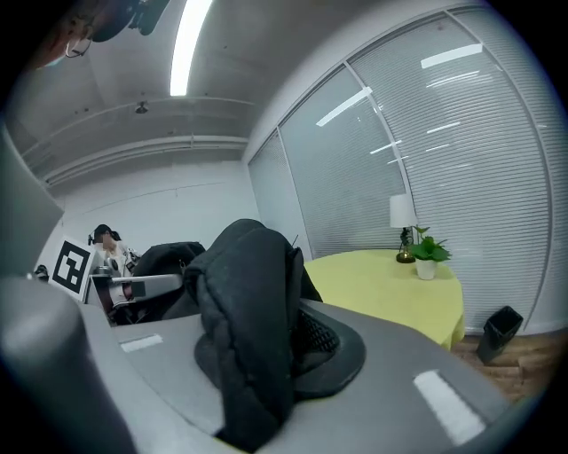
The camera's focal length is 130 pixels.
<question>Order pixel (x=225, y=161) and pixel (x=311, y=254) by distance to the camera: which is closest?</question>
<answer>Looks like pixel (x=311, y=254).</answer>
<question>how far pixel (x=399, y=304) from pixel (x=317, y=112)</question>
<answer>roughly 1.65 m</answer>
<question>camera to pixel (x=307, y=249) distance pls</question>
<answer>Roughly 1.67 m from the viewpoint.</answer>
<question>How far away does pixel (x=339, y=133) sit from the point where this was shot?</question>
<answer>I'd estimate 1.01 m.</answer>
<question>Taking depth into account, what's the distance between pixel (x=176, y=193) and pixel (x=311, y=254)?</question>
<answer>My estimate is 2.48 m.</answer>
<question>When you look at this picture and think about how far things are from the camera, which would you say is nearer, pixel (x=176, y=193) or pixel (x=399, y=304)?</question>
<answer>Pixel (x=399, y=304) is nearer.</answer>
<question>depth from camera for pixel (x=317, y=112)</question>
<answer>It's about 1.10 m away.</answer>
